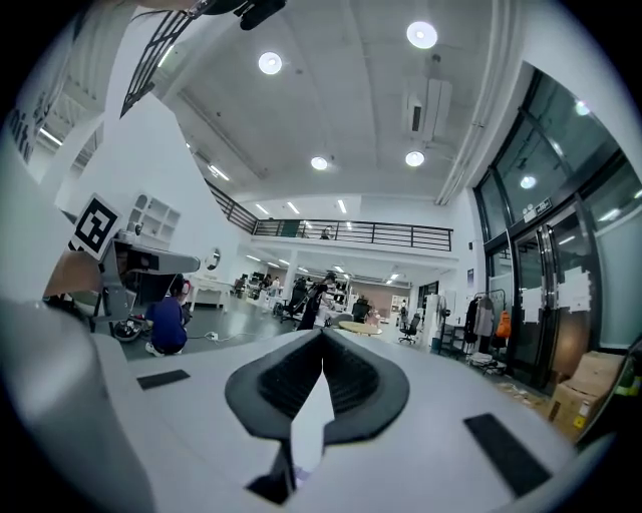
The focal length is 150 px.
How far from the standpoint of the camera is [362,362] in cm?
7.2

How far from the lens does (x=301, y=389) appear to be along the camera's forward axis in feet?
0.26

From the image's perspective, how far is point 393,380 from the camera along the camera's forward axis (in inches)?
2.12

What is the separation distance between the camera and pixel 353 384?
74 millimetres

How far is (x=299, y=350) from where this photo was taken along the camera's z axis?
3.26 inches
